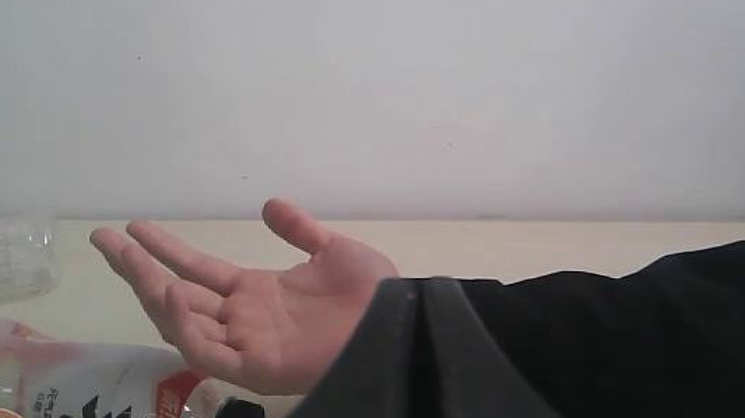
<question>Relative to the gripper, where exactly is the bottle near x=123, y=408: left/right, above/below, ahead/behind?
(a) left 0.15 m, down 0.19 m, forward 0.19 m
(b) left 0.15 m, up 0.19 m, forward 0.19 m
(c) right 0.15 m, up 0.19 m, forward 0.19 m
(d) right 0.15 m, down 0.19 m, forward 0.19 m</question>
<answer>a</answer>
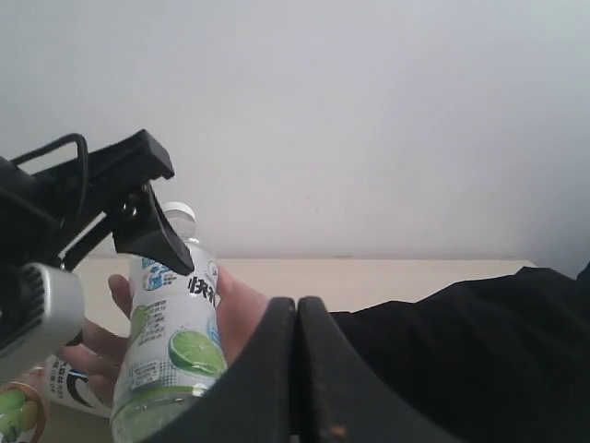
<question>Relative to the gripper, where exactly is the bottle near x=23, y=399: left/right, above/below, ahead/behind?
(a) left 0.20 m, down 0.18 m, forward 0.17 m
(b) right 0.20 m, up 0.18 m, forward 0.17 m
(c) right 0.20 m, down 0.18 m, forward 0.17 m
(d) left 0.20 m, up 0.18 m, forward 0.17 m</question>
<answer>a</answer>
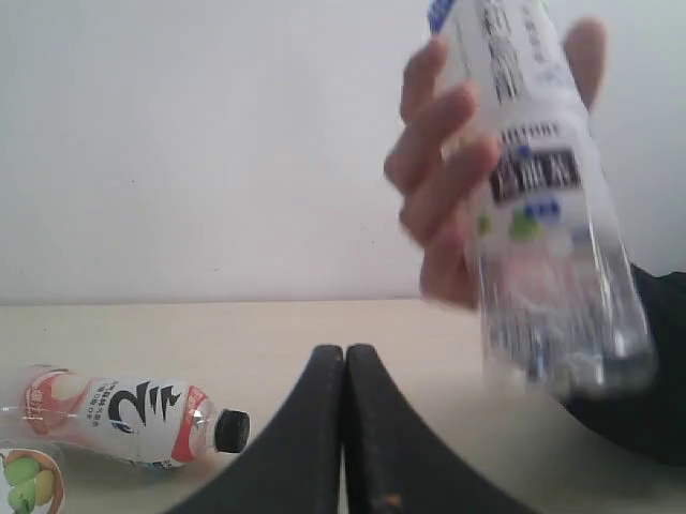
<question>Relative to the gripper, where exactly is the bottle near x=146, y=422: left/right, above/below, ahead/behind?
(a) left 0.14 m, down 0.19 m, forward 0.22 m
(b) left 0.14 m, up 0.19 m, forward 0.22 m
(c) right 0.14 m, up 0.19 m, forward 0.22 m
(d) right 0.14 m, down 0.19 m, forward 0.22 m</question>
<answer>a</answer>
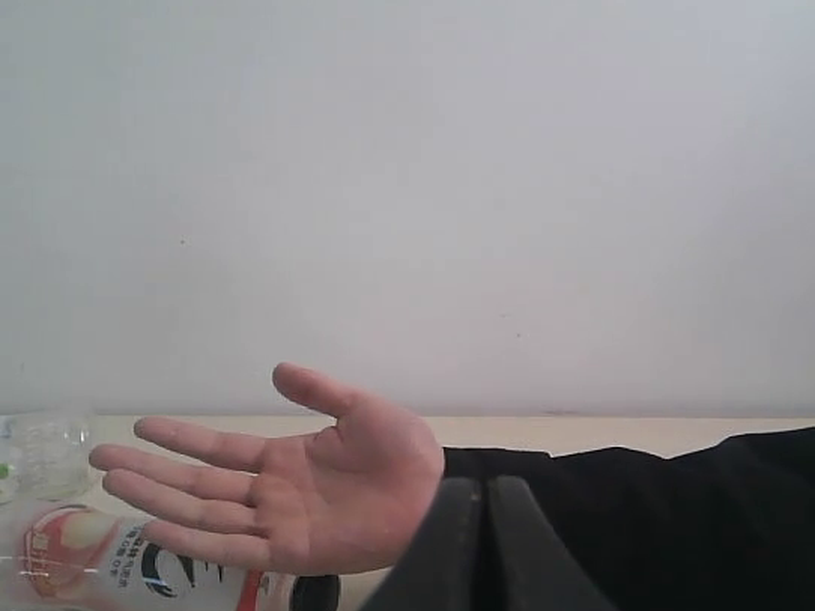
<question>Relative to the gripper, where exactly is the bottle near x=71, y=557: left/right, above/below, ahead/behind?
(a) right 0.23 m, down 0.19 m, forward 0.25 m
(b) left 0.23 m, up 0.19 m, forward 0.25 m
(c) right 0.23 m, up 0.19 m, forward 0.25 m
(d) left 0.23 m, down 0.19 m, forward 0.25 m</question>
<answer>d</answer>
